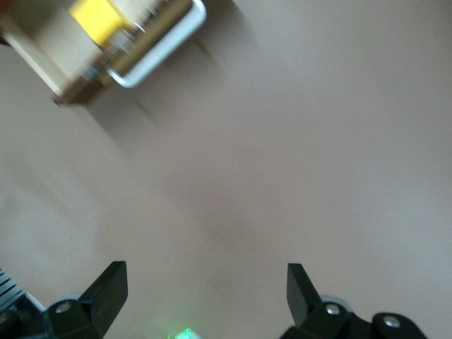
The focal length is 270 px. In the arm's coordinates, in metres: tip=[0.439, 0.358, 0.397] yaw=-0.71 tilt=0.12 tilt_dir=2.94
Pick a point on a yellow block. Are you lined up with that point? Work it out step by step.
Yellow block: pixel (99, 18)
Going straight down, the gripper lands at: (240, 166)
Error right in the picture ≈ -0.181 m
Error up in the picture ≈ 0.229 m
Picture right, in the arm's axes = (cos(yaw), sin(yaw)) = (cos(-0.71), sin(-0.71)) = (0.758, -0.652)
Picture up, in the arm's axes = (-sin(yaw), cos(yaw)) = (0.652, 0.758)
Move = error right * picture right + error up * picture up = -0.181 * (0.758, -0.652) + 0.229 * (0.652, 0.758) = (0.012, 0.292) m
Goal = tip + move = (0.439, 0.358) + (0.012, 0.292) = (0.451, 0.650) m
Length of the move = sqrt(0.012^2 + 0.292^2) = 0.292 m
Lined up (within 0.02 m)? 0.292 >= 0.02, so no
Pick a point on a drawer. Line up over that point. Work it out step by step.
Drawer: pixel (88, 74)
Going straight down, the gripper lands at: (240, 166)
Error right in the picture ≈ -0.196 m
Error up in the picture ≈ 0.153 m
Picture right, in the arm's axes = (cos(yaw), sin(yaw)) = (cos(-0.71), sin(-0.71)) = (0.758, -0.652)
Picture up, in the arm's axes = (-sin(yaw), cos(yaw)) = (0.652, 0.758)
Move = error right * picture right + error up * picture up = -0.196 * (0.758, -0.652) + 0.153 * (0.652, 0.758) = (-0.049, 0.244) m
Goal = tip + move = (0.439, 0.358) + (-0.049, 0.244) = (0.390, 0.602) m
Length of the move = sqrt((-0.049)^2 + 0.244^2) = 0.249 m
Already lined up (within 0.02 m)? 0.249 >= 0.02, so no
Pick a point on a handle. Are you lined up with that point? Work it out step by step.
Handle: pixel (193, 19)
Going straight down, the gripper lands at: (240, 166)
Error right in the picture ≈ -0.057 m
Error up in the picture ≈ 0.229 m
Picture right, in the arm's axes = (cos(yaw), sin(yaw)) = (cos(-0.71), sin(-0.71)) = (0.758, -0.652)
Picture up, in the arm's axes = (-sin(yaw), cos(yaw)) = (0.652, 0.758)
Move = error right * picture right + error up * picture up = -0.057 * (0.758, -0.652) + 0.229 * (0.652, 0.758) = (0.106, 0.211) m
Goal = tip + move = (0.439, 0.358) + (0.106, 0.211) = (0.545, 0.569) m
Length of the move = sqrt(0.106^2 + 0.211^2) = 0.236 m
Lined up (within 0.02 m)? 0.236 >= 0.02, so no
